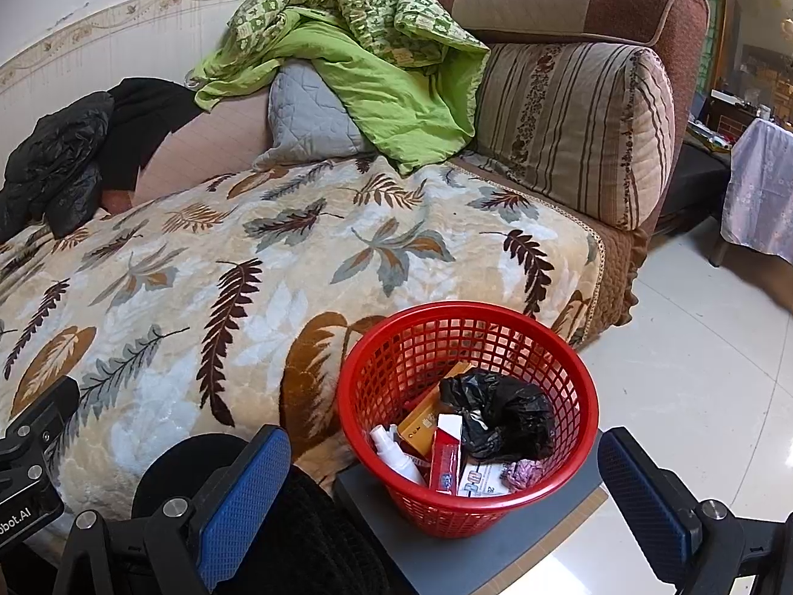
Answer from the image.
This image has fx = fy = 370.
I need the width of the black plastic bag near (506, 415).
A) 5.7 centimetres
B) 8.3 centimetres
B)
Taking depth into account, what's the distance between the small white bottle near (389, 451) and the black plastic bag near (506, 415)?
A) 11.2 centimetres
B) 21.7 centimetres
A)
